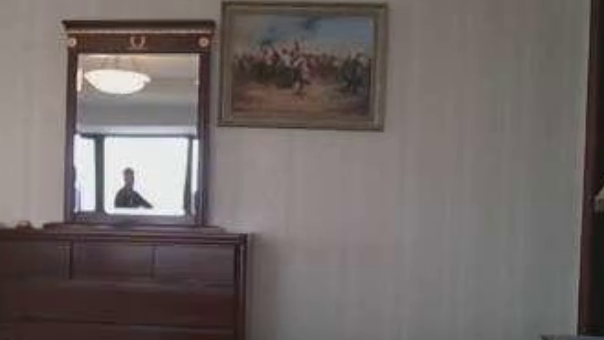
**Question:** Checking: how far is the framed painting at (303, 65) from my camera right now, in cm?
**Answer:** 350.1 centimeters

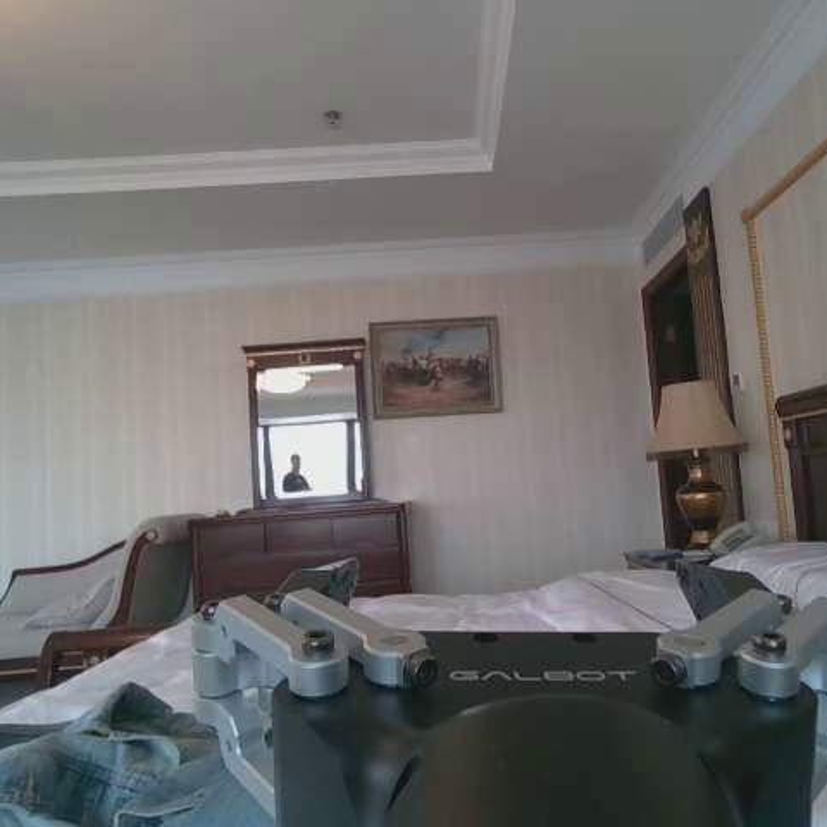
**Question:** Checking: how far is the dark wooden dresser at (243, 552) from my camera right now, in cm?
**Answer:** 361.2 centimeters

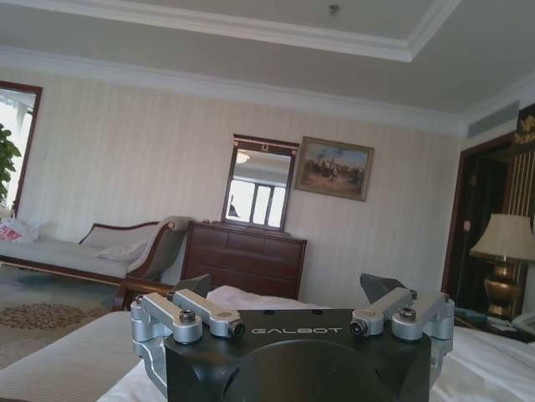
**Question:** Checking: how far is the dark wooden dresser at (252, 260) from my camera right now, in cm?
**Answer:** 319.7 centimeters

